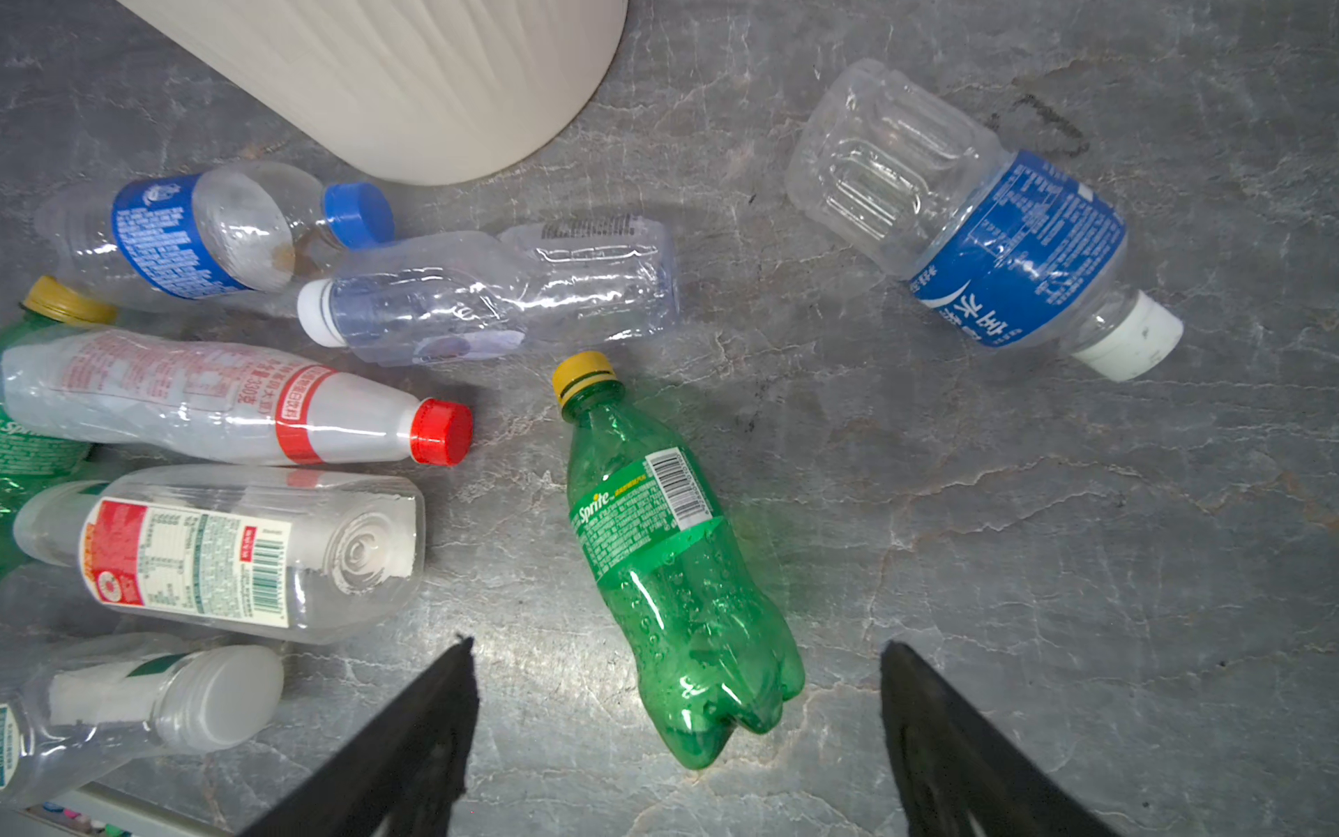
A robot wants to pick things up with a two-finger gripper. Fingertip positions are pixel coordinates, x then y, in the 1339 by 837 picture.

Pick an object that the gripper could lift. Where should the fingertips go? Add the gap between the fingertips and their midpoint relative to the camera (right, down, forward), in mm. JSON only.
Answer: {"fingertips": [[492, 223], [508, 390]], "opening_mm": 83, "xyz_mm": [-89, -47, 236]}

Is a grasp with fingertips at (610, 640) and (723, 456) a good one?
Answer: Yes

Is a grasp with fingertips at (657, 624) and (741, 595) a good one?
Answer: No

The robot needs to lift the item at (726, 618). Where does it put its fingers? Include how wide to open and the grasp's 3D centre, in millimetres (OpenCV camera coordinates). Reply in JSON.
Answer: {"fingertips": [[574, 562], [732, 470]], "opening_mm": 79, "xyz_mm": [-11, 46, 205]}

